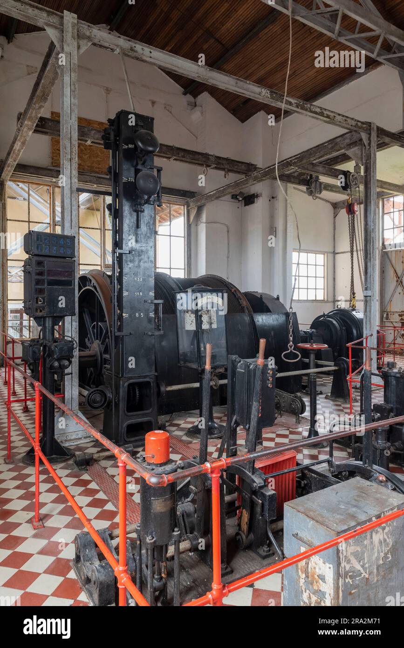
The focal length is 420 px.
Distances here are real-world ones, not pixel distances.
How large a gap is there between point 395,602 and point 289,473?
1247 millimetres

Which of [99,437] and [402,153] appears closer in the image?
[99,437]

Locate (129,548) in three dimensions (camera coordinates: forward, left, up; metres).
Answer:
(2.52, 0.44, -1.36)

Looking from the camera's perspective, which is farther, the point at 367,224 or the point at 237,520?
the point at 367,224

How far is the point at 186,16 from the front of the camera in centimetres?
989

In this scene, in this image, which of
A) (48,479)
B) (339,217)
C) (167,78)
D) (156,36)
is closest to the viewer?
(48,479)

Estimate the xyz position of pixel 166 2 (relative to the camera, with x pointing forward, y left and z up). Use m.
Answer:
(9.54, 0.82, 7.39)

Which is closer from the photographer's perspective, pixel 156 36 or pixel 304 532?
pixel 304 532

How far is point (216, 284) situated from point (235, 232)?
6.49 m

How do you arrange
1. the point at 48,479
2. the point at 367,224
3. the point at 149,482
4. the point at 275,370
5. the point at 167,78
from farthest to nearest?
1. the point at 167,78
2. the point at 367,224
3. the point at 48,479
4. the point at 275,370
5. the point at 149,482

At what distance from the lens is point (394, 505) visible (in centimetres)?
187

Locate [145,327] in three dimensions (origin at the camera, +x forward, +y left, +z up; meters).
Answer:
(4.77, 0.65, -0.04)

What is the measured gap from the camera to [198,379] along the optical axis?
5824mm

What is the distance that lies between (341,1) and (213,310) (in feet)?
17.0

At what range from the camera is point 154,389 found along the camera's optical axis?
482 cm

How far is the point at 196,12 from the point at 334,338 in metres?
8.18

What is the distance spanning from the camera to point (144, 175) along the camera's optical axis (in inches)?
176

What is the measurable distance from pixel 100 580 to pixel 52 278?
9.50ft

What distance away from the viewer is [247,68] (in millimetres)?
10938

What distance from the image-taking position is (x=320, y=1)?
21.0 ft

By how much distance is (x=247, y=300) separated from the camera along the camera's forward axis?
7.76 meters

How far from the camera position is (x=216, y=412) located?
654 centimetres

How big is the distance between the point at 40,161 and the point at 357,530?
11.7 m
